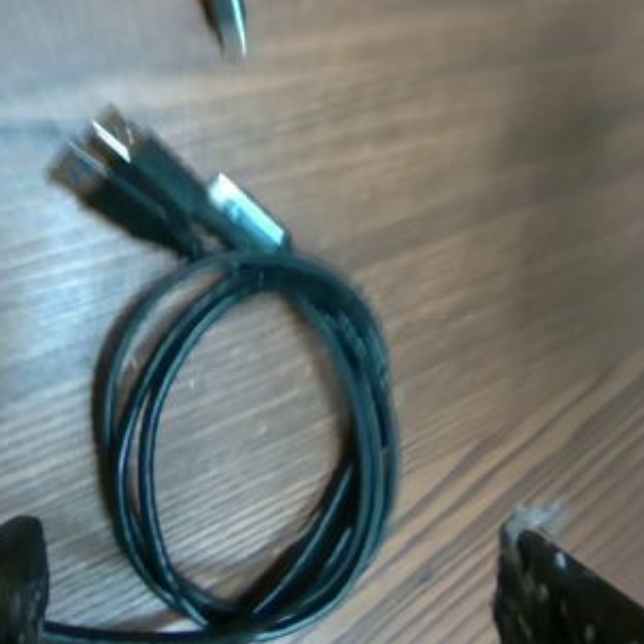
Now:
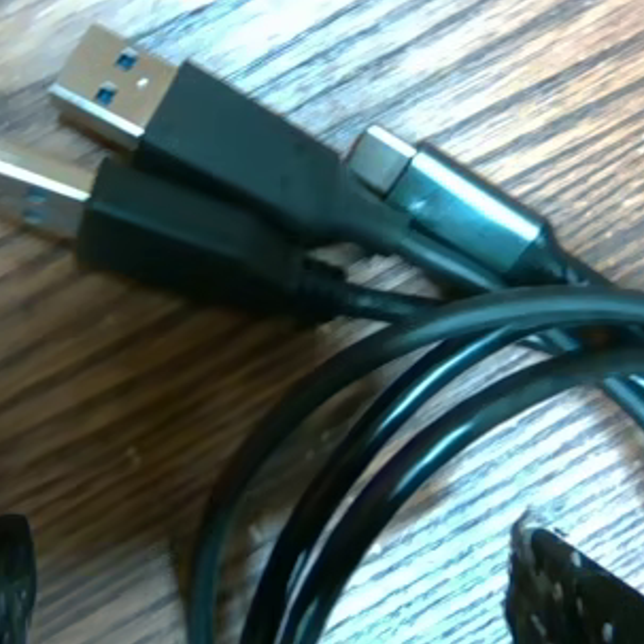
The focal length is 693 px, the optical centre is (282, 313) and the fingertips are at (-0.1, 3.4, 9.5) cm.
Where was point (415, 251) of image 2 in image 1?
[230, 237]
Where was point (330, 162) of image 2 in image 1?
[203, 190]
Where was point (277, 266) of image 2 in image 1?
[176, 225]
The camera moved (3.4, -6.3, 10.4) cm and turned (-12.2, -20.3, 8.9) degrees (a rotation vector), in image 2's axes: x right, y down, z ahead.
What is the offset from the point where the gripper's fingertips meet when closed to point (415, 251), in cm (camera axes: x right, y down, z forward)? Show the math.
Match in image 1: (230, 237)
Lens distortion: small
With the camera's turn undone = (230, 237) rotated by (12.2, 20.3, -8.9) degrees = (460, 65)
Disparity in y = 65 - 251 = -186 px
Pixels from centre = 65 - 313 = -248 px
Depth = (focal length * move down - pixels from centre * move ahead) / disparity = (693 * (-6.3) - (-248) * 10.4) / (-186) = (-4365.9 - (-2579.2)) / (-186) = -1786.7 / (-186) = 9.6 cm
Right of the camera = (x - centre x) * depth / focal length = (415 - 282) * 9.6 / 693 = 1.8 cm
Down from the camera = (y - centre y) * depth / focal length = (251 - 313) * 9.6 / 693 = -0.9 cm
From the fingertips = (right, down, depth) - fingertips = (1.8, -0.9, 9.6) - (-0.1, 3.4, 9.5) = (1.9, -4.3, 0.1) cm
Between the fingers? no
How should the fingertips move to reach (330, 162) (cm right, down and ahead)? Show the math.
Match in image 1: (203, 190)
Lens distortion: small
With the camera's turn undone = (203, 190) rotated by (12.2, 20.3, -8.9) degrees = (423, 20)
Disparity in y = 20 - 162 = -142 px
Pixels from centre = 20 - 313 = -293 px
Depth = (focal length * move down - pixels from centre * move ahead) / disparity = (693 * (-6.3) - (-293) * 10.4) / (-142) = (-4365.9 - (-3047.2)) / (-142) = -1318.7 / (-142) = 9.3 cm
Right of the camera = (x - centre x) * depth / focal length = (330 - 282) * 9.3 / 693 = 0.6 cm
Down from the camera = (y - centre y) * depth / focal length = (162 - 313) * 9.3 / 693 = -2.0 cm
From the fingertips = (right, down, depth) - fingertips = (0.6, -2.0, 9.3) - (-0.1, 3.4, 9.5) = (0.7, -5.4, -0.2) cm
Between the fingers? no
